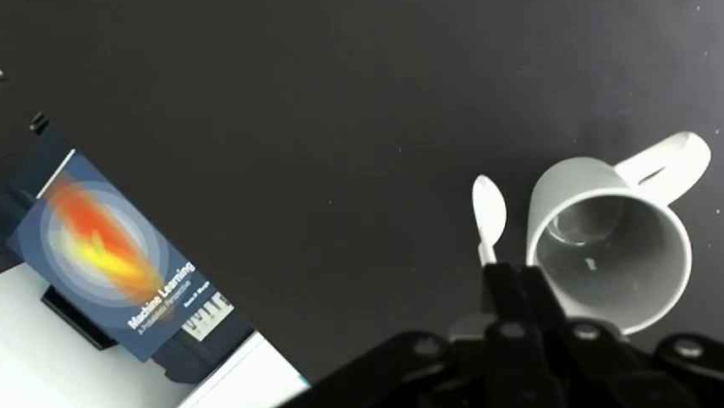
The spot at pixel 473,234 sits 47 cm from the camera.
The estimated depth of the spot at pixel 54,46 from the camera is 50 cm.
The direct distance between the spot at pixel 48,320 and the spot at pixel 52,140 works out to 25 cm.
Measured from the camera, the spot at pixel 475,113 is 44 cm away.
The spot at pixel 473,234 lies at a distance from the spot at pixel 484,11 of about 16 cm.
